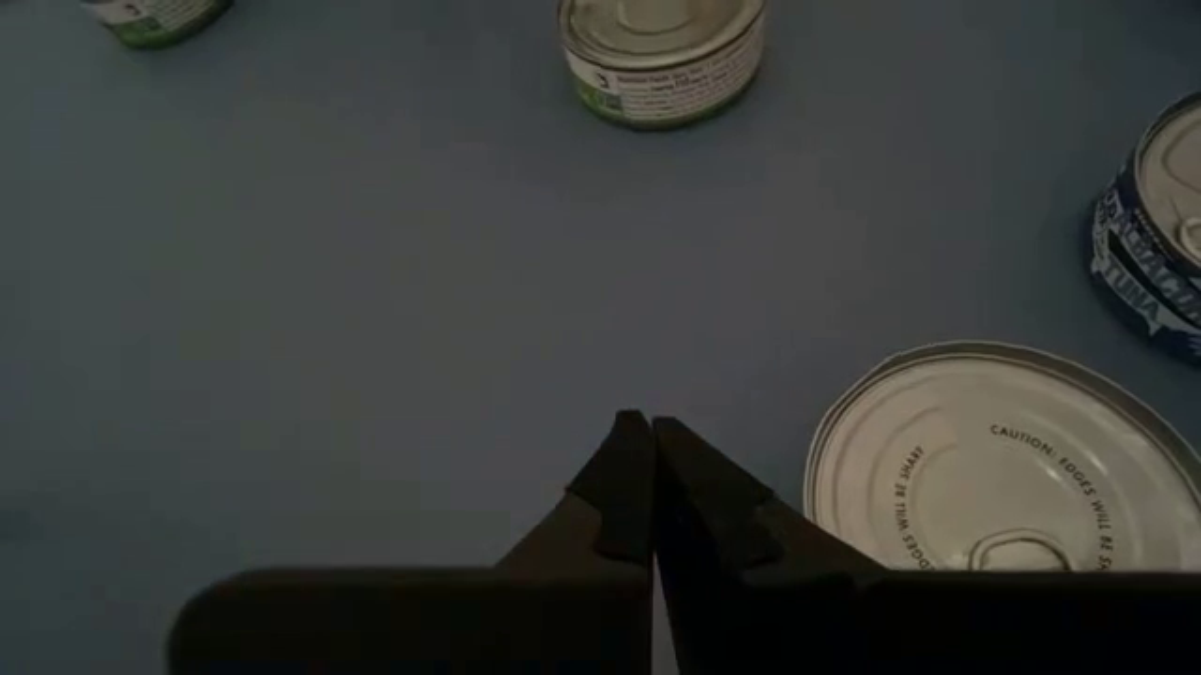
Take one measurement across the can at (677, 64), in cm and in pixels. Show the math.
Physical span ≈ 7.6 cm
Opposite edges: (569, 64), (759, 64)
Span in the image = 759 - 569 = 190 px
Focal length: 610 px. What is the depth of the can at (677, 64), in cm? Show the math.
Depth = focal length * physical span / span in the image = 610 * 7.6 / 190 = 24.4 cm
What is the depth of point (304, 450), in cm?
21.5
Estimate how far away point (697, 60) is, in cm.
22.6
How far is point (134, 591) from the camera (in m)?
0.202
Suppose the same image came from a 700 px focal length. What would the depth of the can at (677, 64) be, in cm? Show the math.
Depth = focal length * physical span / span in the image = 700 * 7.6 / 190 = 28.0 cm
